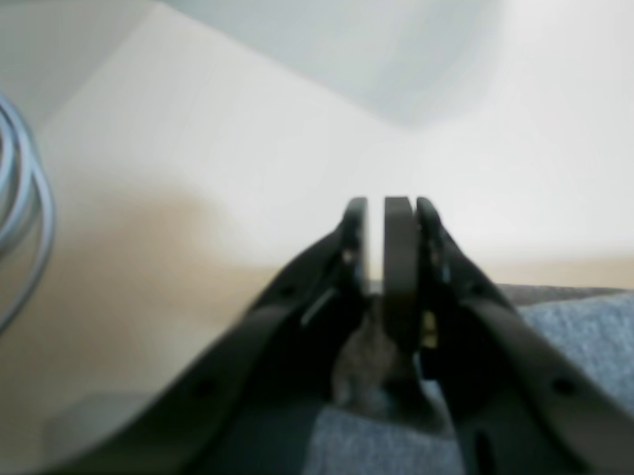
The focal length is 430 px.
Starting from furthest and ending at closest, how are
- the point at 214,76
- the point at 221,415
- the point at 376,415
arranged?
the point at 214,76
the point at 376,415
the point at 221,415

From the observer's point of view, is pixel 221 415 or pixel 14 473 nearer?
pixel 221 415

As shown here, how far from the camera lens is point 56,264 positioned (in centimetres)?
20.9

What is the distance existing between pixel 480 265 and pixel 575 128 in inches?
3.46

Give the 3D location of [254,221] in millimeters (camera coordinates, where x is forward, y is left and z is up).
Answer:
(205, 27, 7)

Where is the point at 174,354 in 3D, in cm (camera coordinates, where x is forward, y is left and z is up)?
(19.6, 6.0, -5.1)

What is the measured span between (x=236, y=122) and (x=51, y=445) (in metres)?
0.160

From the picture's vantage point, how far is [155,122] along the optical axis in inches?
8.69

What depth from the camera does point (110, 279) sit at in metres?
0.205

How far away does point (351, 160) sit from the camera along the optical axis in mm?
208

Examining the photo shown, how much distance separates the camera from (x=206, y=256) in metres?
0.204

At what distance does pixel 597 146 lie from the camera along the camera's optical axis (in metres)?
0.196

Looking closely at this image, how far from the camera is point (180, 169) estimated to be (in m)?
0.214

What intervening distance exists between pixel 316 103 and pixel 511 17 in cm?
11.5

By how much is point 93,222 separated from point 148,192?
0.090ft

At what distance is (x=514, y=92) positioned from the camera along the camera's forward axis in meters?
0.206

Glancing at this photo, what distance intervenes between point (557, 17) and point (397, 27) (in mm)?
87

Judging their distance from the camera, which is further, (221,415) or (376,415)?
(376,415)

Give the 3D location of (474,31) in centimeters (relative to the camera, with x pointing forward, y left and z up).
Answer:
(21.6, -8.3, 10.9)

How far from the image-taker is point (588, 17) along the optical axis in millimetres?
211

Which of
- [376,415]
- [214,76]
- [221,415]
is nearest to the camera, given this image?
[221,415]

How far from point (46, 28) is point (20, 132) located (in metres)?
0.057
